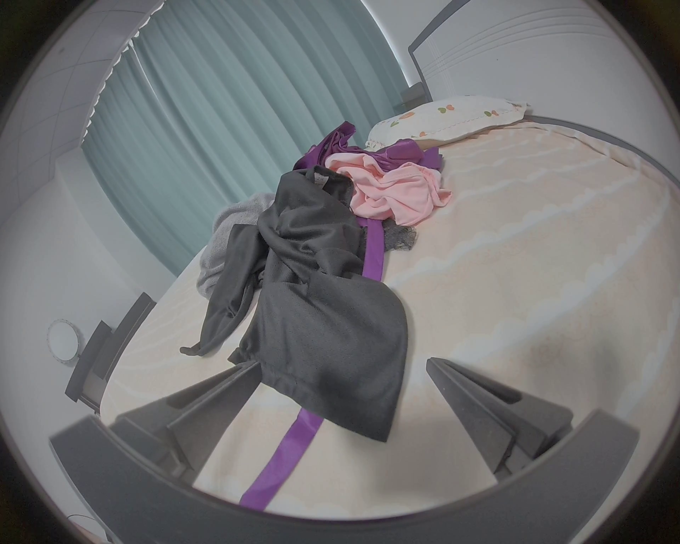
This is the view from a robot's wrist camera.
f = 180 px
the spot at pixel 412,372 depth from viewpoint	9.3 centimeters
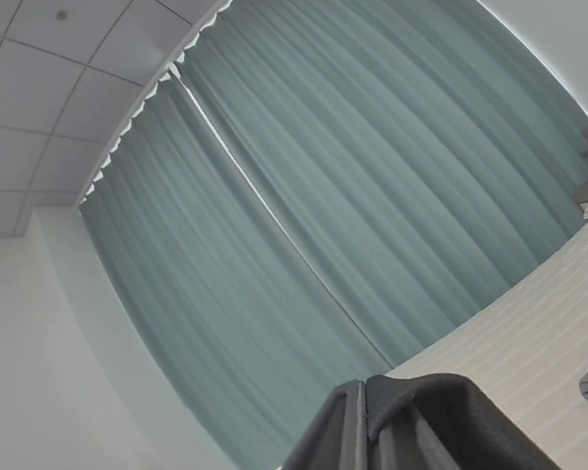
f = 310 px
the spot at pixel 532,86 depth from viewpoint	118.5 centimeters
